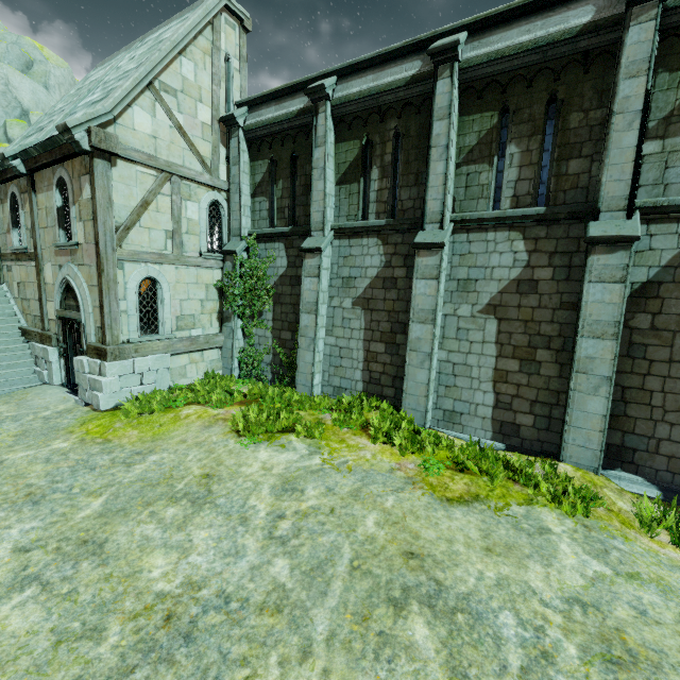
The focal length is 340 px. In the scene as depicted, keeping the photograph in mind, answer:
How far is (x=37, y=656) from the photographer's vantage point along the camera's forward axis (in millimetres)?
3494

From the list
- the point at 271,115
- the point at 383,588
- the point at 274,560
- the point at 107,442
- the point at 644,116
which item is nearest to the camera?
the point at 383,588

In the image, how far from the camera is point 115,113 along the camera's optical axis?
30.0ft

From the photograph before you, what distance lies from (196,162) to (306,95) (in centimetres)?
431

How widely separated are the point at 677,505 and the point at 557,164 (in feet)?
24.5

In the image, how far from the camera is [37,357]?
12.0 metres

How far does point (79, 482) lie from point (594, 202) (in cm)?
1203

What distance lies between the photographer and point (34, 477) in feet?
21.6

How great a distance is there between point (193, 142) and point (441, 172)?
8278 mm

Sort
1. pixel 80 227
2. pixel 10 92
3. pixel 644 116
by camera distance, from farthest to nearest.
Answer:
pixel 10 92 > pixel 80 227 > pixel 644 116

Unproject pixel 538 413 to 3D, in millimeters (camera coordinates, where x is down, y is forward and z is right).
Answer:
(1748, 8047, 4690)

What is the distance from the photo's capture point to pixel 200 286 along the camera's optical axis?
478 inches

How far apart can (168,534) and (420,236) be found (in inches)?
326

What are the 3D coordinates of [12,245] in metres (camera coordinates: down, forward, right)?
(-3.52, 12.73, -12.28)

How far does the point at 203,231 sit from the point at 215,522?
9798mm

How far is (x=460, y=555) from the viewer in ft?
14.9

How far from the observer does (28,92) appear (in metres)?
19.5

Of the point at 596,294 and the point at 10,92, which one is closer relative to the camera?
the point at 596,294

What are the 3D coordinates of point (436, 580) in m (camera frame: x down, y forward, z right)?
(2.93, 4.13, 1.17)

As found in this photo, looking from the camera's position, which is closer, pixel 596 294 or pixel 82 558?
pixel 82 558

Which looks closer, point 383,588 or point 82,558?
point 383,588

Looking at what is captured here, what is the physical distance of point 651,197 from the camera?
22.8 feet

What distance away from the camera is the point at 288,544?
4906 millimetres
